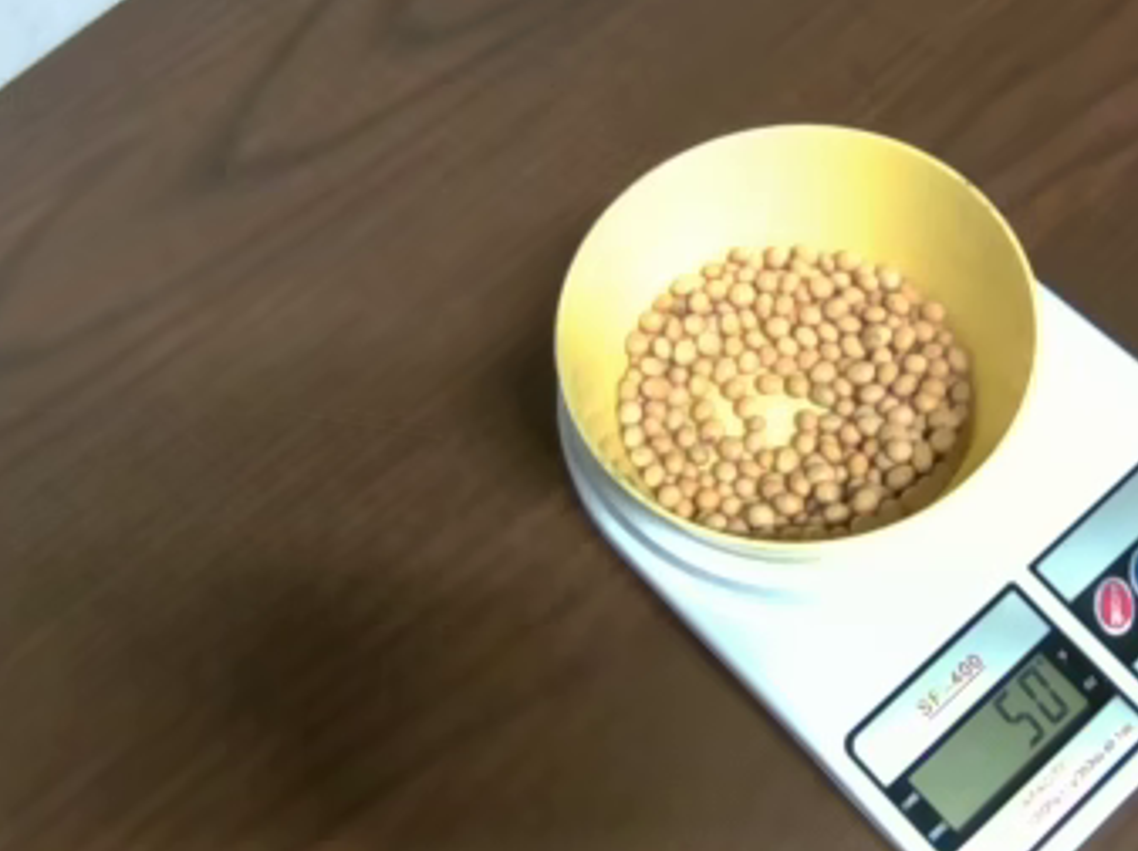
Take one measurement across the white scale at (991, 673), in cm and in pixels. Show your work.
Physical size ≈ 15.1 cm
Edge pixels: (755, 694), (1109, 340)
Apparent size = √((1109 − 755)² + (694 − 340)²) = 501 px
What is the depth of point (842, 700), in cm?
30.1
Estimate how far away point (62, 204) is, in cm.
41.4
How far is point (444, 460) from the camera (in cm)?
36.1
